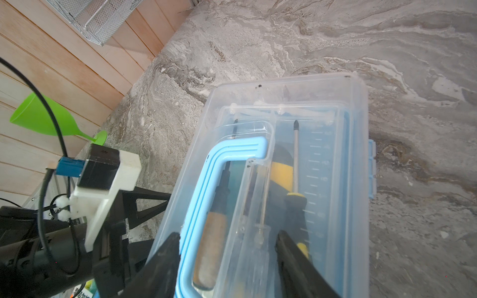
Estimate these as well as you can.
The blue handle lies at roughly 6.0 inches from the camera.
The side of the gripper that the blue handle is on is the right.
